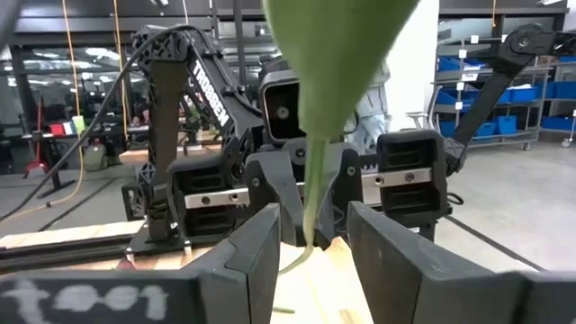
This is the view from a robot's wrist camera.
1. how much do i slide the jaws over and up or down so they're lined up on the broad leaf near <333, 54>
Right by 0.0 centimetres, up by 5.6 centimetres.
